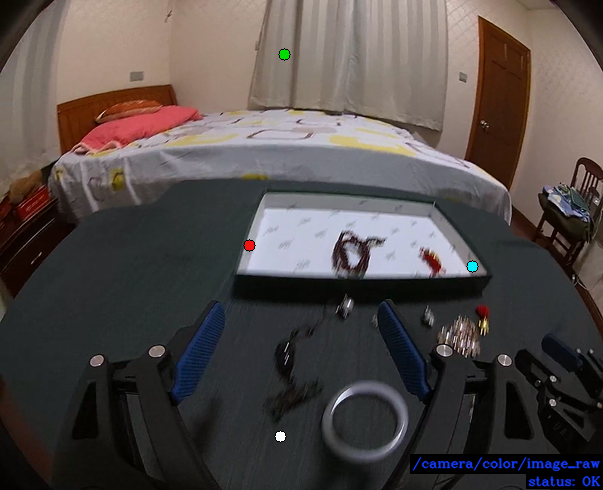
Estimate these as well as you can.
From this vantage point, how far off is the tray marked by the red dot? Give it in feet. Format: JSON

{"value_ft": 1.0}

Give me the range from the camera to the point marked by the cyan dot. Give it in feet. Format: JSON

{"value_ft": 0.9}

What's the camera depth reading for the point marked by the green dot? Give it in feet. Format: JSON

{"value_ft": 4.7}

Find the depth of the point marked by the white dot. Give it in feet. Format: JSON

{"value_ft": 0.4}

